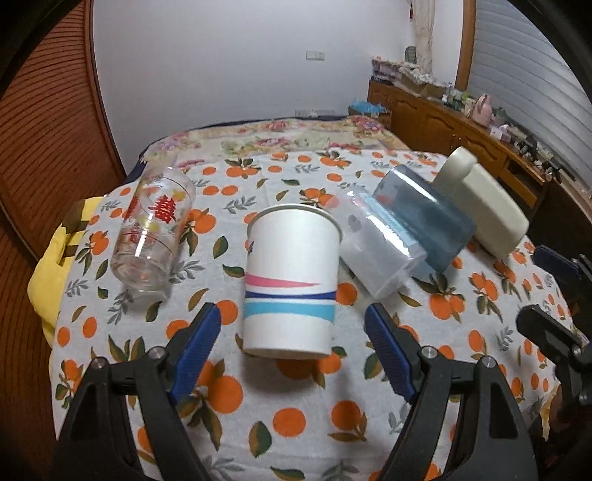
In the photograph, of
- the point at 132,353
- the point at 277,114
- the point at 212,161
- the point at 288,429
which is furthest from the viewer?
the point at 277,114

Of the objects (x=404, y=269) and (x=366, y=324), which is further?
(x=404, y=269)

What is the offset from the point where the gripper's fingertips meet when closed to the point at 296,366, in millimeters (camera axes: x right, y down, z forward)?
(3, 47, 9)

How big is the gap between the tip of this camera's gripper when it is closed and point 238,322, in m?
0.053

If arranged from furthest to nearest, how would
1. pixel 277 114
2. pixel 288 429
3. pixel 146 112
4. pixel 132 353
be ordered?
pixel 277 114 > pixel 146 112 > pixel 132 353 > pixel 288 429

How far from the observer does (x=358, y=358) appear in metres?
0.143

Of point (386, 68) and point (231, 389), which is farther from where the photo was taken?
point (386, 68)

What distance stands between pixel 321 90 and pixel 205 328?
7.316 ft

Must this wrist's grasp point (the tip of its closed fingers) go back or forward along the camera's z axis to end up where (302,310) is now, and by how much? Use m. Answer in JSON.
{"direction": "back", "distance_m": 0.018}

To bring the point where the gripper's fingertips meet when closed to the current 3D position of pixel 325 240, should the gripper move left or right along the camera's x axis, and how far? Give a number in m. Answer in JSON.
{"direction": "right", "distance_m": 0.021}

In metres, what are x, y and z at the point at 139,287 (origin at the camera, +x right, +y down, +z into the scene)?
(-0.130, 0.035, 0.159)

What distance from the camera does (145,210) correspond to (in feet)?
0.511

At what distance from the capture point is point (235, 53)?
1.290 meters

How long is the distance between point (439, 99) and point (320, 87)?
3.487 ft

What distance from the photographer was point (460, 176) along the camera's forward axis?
20.0 centimetres

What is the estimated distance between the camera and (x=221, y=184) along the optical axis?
27.3cm

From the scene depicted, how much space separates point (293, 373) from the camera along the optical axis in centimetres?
13.6

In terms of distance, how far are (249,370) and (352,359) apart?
7.2cm

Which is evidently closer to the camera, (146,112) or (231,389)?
(231,389)

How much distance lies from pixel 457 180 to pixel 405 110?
5.792 ft

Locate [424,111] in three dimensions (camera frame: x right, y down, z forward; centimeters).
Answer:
(98.1, -100.2, 127.4)

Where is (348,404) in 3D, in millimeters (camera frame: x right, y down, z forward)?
(37, 105, 120)

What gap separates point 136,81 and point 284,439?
2.191m

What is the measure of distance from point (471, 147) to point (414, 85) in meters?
0.697

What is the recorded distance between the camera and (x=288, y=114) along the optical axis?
6.087ft

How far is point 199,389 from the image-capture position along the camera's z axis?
12.2 cm

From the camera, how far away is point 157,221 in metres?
0.158
